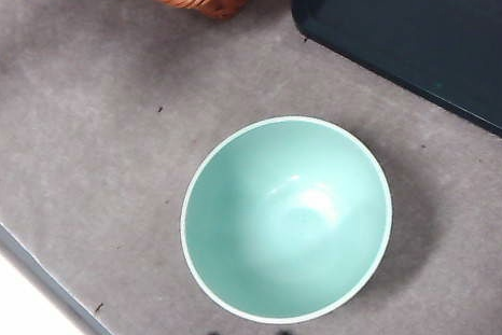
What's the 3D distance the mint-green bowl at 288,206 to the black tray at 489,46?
Around 16.4 cm, point to point.
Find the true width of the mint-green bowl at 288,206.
Something like 12.2 cm.
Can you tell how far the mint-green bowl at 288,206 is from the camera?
It's 33.2 cm away.
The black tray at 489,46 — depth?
Depth: 31.3 cm.
